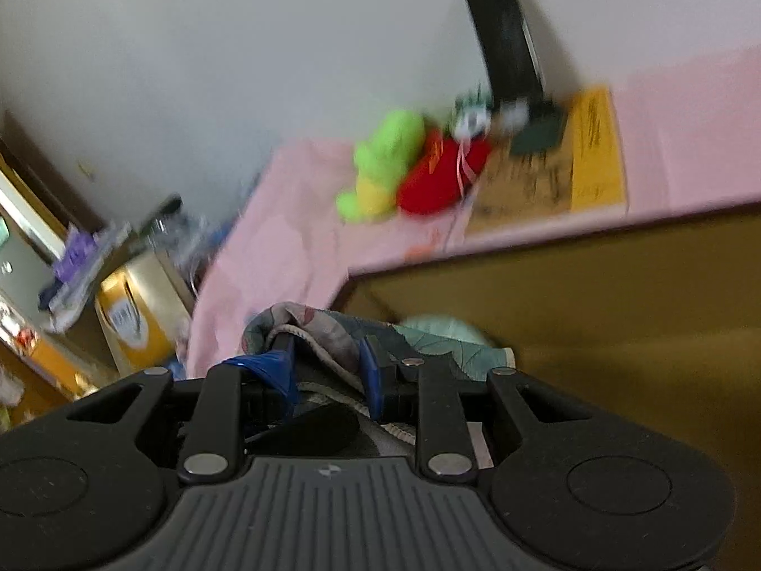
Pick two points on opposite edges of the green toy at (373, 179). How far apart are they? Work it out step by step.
Real span: about 17.9 cm
Opposite edges: (354, 221), (406, 110)
Span in the image = sqrt((406 - 354)^2 + (221 - 110)^2) = 123 px
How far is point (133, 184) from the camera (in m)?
1.26
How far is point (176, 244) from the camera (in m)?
0.82
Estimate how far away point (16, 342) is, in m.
2.95
